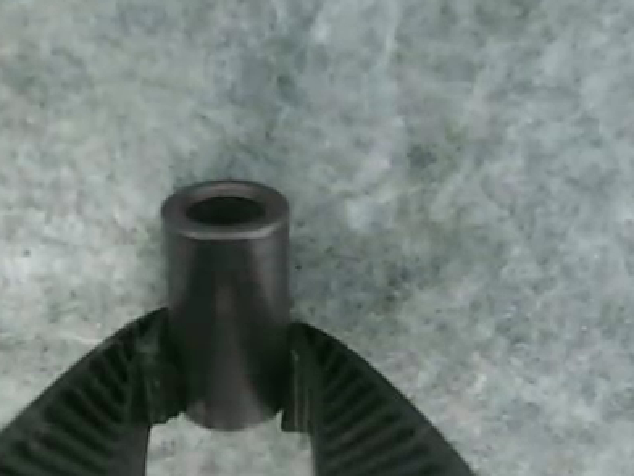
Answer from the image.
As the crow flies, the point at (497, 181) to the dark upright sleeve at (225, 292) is 4.8 cm.
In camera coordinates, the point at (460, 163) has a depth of 11.8 cm.
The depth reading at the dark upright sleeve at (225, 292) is 10.4 cm.
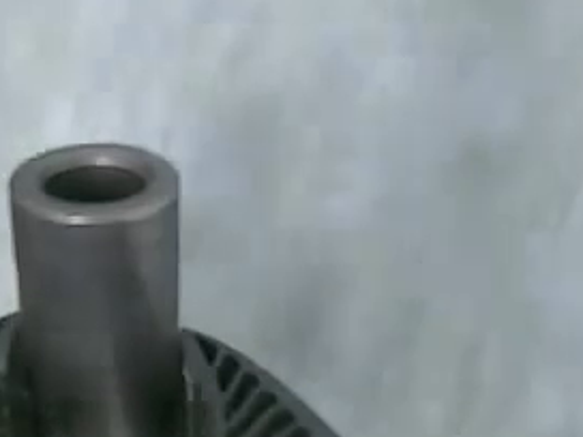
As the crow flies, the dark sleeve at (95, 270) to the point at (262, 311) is 7.9 cm.
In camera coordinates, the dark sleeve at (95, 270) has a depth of 10.0 cm.
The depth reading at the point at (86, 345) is 10.5 cm.
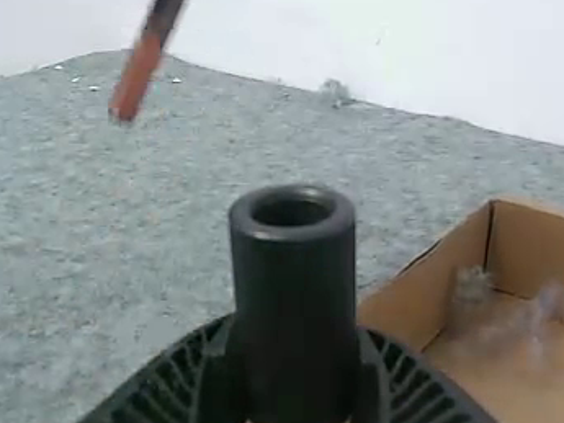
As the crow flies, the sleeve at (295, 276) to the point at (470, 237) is 20.5 cm.
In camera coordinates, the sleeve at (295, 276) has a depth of 10.3 cm.
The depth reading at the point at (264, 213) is 11.1 cm.
